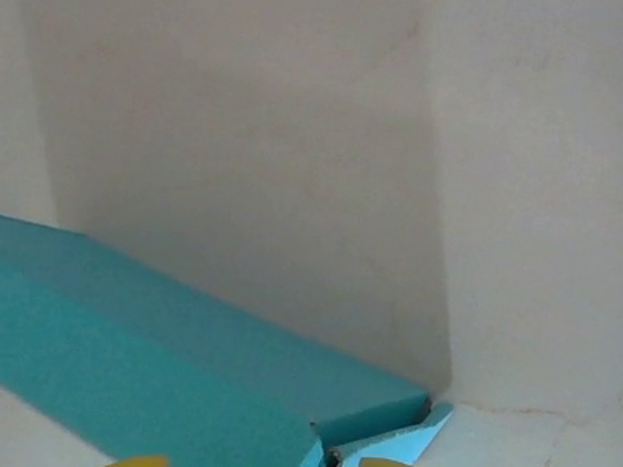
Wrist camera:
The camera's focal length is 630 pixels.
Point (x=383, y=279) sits 0.259 metres from the camera.
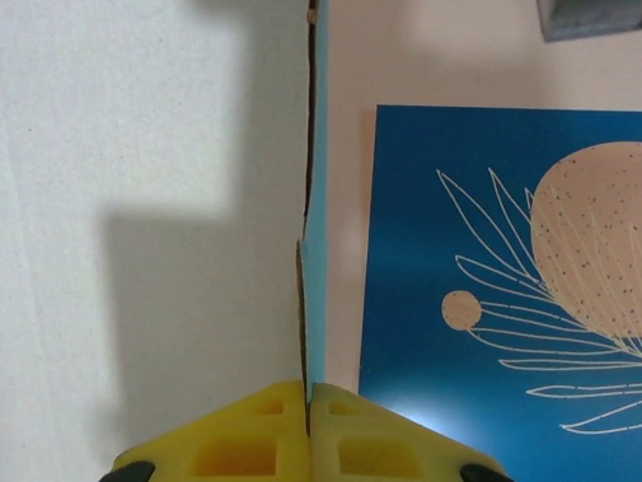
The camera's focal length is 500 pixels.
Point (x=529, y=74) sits 0.467 metres from the camera.
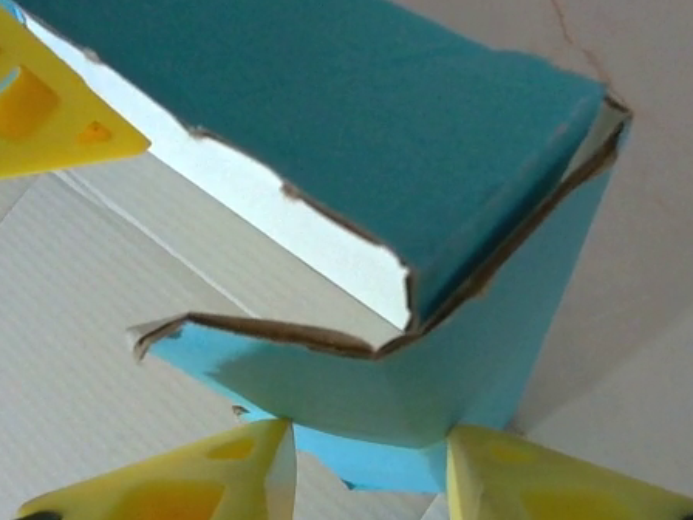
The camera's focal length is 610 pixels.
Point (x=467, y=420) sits 0.097 metres from the camera.
